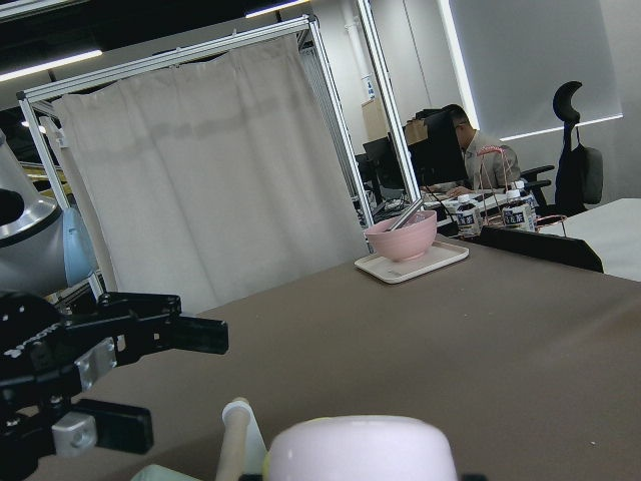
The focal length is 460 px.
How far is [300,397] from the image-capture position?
67.3 cm

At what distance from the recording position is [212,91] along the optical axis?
191.0 cm

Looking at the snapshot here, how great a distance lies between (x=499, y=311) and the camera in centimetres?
75.1

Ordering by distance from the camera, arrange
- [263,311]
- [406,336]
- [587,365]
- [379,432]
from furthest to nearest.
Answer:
[263,311] > [406,336] > [587,365] > [379,432]

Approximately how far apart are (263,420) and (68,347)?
429mm

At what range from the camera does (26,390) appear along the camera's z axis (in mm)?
234

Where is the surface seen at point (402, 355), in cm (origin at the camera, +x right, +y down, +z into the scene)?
(12.3, 17.7, 70.6)

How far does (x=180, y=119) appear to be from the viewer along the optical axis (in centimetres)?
188.5

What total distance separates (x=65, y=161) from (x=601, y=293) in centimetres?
193.5

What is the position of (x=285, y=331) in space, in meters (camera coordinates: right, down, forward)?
(-0.075, 0.193, 0.971)

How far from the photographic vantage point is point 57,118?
74.06 inches

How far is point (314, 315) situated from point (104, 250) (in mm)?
1261

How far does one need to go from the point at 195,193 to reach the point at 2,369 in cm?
173.5

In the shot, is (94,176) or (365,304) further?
(94,176)

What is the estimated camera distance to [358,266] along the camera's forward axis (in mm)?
1284

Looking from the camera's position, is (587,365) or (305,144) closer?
(587,365)

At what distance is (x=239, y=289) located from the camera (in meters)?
1.978

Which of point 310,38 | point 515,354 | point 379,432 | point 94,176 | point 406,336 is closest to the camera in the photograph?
point 379,432

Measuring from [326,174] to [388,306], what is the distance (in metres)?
1.156

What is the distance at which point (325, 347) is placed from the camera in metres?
0.829

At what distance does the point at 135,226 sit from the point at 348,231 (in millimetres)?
884

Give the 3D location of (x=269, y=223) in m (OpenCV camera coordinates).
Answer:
(-0.221, -0.065, 1.977)

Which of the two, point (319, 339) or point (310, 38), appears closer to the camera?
point (319, 339)
